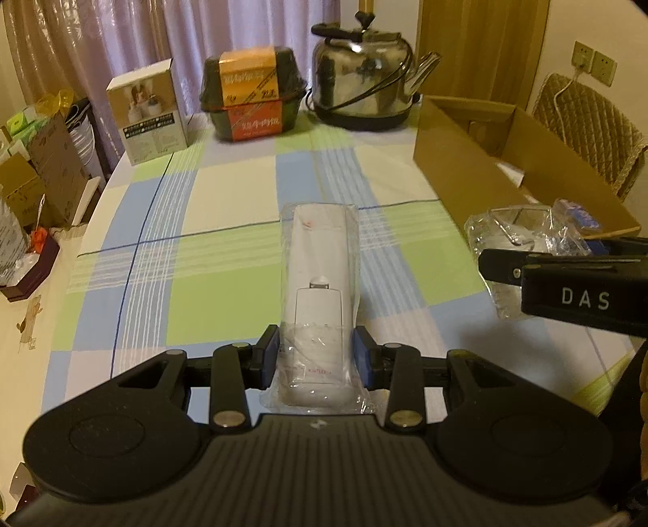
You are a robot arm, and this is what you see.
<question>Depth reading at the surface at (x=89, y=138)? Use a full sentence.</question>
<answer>The surface at (x=89, y=138) is at a depth of 1096 mm.</answer>
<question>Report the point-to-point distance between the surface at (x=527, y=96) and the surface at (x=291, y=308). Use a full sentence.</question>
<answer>The distance of the surface at (x=527, y=96) from the surface at (x=291, y=308) is about 1145 mm.</answer>
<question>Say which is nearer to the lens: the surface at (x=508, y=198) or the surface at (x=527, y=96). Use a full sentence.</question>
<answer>Comparing the surface at (x=508, y=198) with the surface at (x=527, y=96), the nearer to the camera is the surface at (x=508, y=198).</answer>
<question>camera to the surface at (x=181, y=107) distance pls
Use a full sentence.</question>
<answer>The surface at (x=181, y=107) lies at roughly 515 mm from the camera.</answer>
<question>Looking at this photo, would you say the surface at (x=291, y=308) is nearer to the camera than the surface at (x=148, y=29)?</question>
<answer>yep</answer>
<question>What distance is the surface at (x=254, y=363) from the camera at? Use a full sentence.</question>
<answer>The range from the camera to the surface at (x=254, y=363) is 102 mm.</answer>
